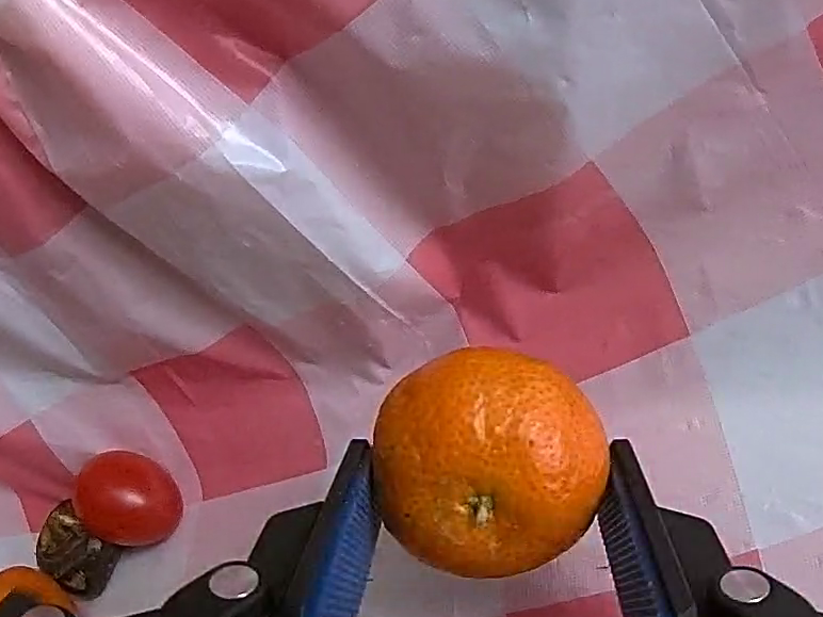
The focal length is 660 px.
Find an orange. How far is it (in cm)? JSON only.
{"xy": [488, 444], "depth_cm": 10.2}
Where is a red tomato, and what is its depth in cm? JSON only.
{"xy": [127, 502], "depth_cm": 19.1}
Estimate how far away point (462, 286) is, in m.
0.174
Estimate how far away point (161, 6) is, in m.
0.113
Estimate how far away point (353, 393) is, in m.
0.195
